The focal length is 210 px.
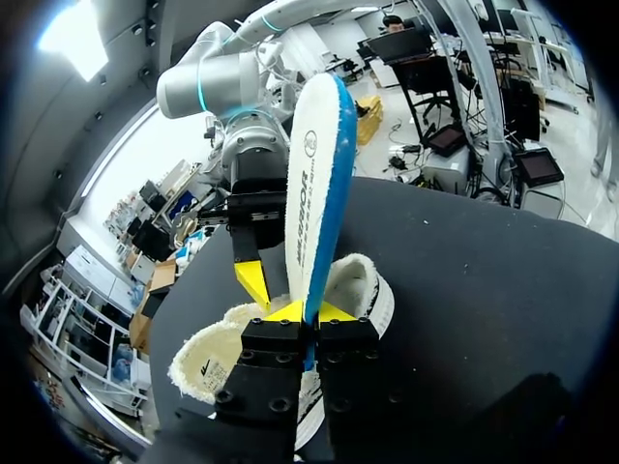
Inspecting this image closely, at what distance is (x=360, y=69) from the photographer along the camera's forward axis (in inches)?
191.33

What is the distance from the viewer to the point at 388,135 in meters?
1.929

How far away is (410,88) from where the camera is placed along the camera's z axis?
5.066ft

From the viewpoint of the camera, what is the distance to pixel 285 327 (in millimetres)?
82

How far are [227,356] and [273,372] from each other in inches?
3.78

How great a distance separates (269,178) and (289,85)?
1697 millimetres

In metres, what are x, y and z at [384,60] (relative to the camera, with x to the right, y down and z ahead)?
(0.512, -1.171, 1.013)

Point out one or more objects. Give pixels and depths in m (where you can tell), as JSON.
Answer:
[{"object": "fleece-lined shoe", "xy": [218, 353], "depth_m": 0.120}, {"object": "insole", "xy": [314, 185]}]

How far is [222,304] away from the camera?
0.326 meters

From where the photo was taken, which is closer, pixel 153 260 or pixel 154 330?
pixel 154 330

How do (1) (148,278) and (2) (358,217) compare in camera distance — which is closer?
(2) (358,217)

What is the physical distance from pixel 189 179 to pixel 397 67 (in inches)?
153.61

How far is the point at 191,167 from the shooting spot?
3.693m

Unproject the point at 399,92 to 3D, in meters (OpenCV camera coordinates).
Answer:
(1.502, -2.288, 2.689)

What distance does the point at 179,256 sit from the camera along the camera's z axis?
1.213 m

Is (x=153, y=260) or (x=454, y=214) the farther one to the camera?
(x=153, y=260)

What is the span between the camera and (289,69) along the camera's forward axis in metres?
1.283

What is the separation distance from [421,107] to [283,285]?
8.494 ft
